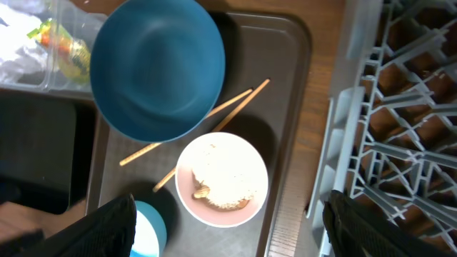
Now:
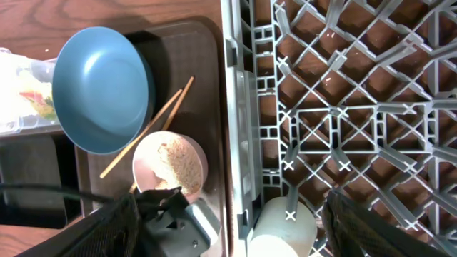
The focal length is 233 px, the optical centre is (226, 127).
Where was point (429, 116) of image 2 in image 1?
out of view
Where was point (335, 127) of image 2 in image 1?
[424, 174]
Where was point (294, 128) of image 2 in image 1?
[377, 164]
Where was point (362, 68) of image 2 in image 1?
out of view
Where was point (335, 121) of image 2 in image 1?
[426, 168]
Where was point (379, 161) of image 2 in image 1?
out of view
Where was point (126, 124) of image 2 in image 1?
[171, 112]
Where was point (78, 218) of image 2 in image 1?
[81, 205]
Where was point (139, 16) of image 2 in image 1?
out of view
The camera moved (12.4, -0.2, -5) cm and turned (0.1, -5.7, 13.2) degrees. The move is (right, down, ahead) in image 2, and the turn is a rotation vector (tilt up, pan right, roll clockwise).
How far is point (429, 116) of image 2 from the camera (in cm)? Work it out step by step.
Match in image 1: out of view, so can't triangulate
Depth by eye ~ 25.8 cm
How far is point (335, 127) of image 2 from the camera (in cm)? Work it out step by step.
Match in image 1: (424, 174)
Lens distortion: small
Corrected for the turn = (424, 174) rotated by (-0.1, 5.7, -13.2) degrees = (474, 125)
Shift in x = 474 - 335 = 139 px
Pixels from centre = 474 - 226 = 248 px
Depth = (focal length * move right - pixels from centre * move ahead) / shift = (233 * 12.4 - 248 * (-5)) / 139 = (2889.2 - (-1240)) / 139 = 4129.2 / 139 = 29.7 cm
